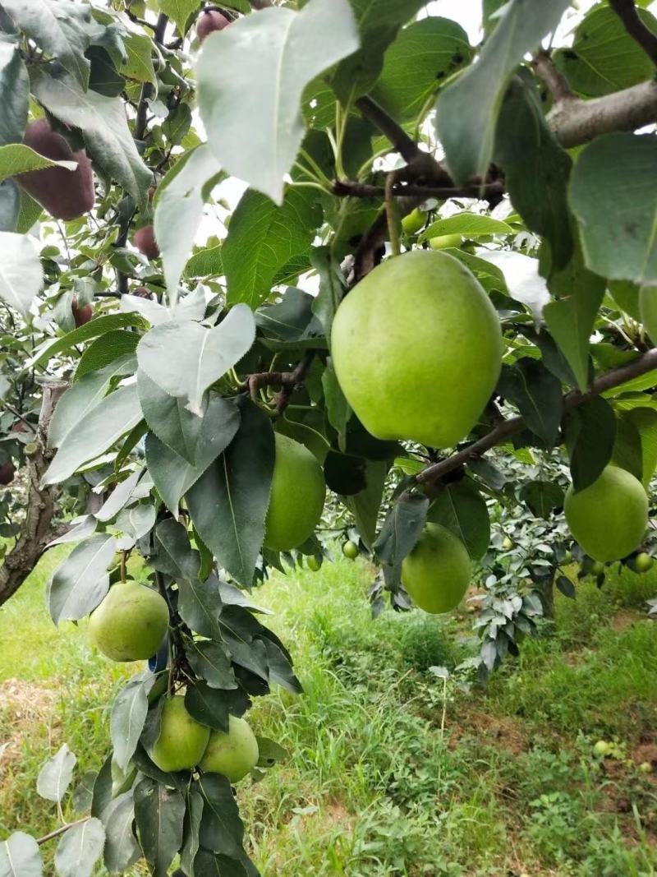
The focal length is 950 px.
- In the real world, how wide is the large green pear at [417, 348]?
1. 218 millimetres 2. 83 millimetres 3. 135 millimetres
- 2. 83 millimetres
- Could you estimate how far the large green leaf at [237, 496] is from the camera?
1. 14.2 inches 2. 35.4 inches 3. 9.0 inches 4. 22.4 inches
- 4. 22.4 inches
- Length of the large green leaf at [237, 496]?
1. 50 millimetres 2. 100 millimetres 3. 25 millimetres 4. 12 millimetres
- 2. 100 millimetres
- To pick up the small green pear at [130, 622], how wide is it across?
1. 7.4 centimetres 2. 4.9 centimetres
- 1. 7.4 centimetres
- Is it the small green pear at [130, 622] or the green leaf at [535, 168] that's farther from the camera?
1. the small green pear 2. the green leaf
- 1. the small green pear
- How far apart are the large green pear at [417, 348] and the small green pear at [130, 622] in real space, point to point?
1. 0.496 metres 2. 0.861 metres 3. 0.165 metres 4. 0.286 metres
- 1. 0.496 metres
